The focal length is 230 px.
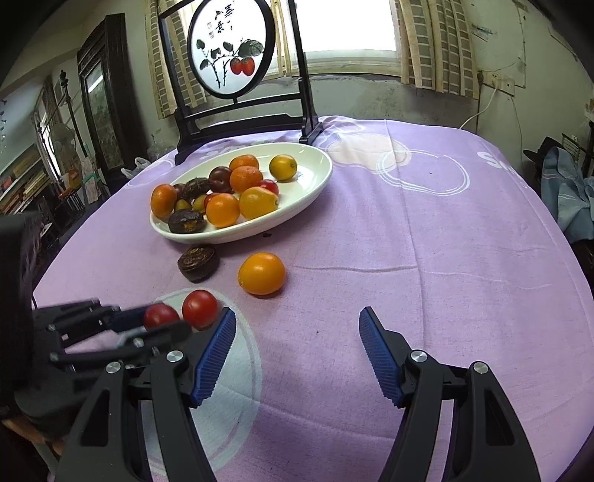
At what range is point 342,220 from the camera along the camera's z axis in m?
0.242

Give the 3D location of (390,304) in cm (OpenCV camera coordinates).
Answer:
(7.1, 4.0, 16.3)

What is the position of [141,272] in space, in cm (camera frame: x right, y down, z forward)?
(-18.8, 2.4, 22.8)

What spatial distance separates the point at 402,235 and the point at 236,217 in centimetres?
17.3

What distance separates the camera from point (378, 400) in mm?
115

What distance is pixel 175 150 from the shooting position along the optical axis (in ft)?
1.880

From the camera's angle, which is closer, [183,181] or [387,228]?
[387,228]

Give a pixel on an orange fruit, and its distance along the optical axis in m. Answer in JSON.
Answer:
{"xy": [262, 273], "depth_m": 0.173}

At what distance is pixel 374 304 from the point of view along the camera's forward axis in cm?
16.6

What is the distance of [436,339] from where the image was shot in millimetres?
133

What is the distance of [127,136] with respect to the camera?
1.081m

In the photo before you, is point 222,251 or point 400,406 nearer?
point 400,406

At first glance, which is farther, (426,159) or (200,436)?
(426,159)

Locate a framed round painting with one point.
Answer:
[228,48]

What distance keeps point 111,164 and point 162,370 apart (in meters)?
1.963

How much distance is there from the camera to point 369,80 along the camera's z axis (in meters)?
0.763

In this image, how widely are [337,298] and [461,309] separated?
10.4 centimetres

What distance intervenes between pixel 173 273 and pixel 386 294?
209mm

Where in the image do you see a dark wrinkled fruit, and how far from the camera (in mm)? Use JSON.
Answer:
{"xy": [198, 261], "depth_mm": 196}

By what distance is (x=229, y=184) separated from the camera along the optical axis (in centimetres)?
29.4

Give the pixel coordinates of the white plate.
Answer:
(316, 174)
